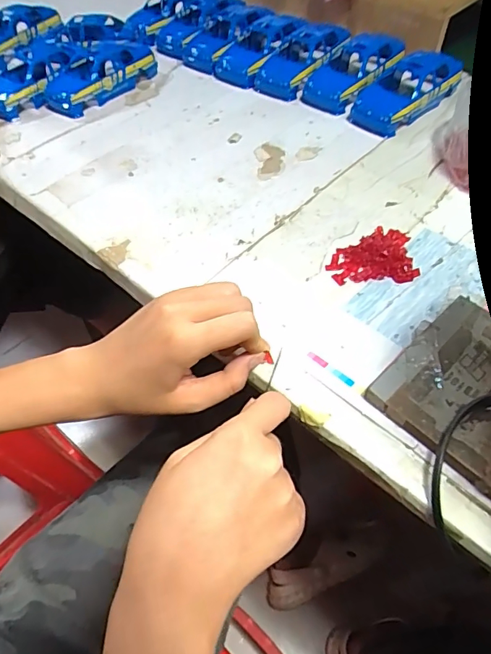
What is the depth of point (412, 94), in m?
0.424
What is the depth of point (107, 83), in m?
0.483
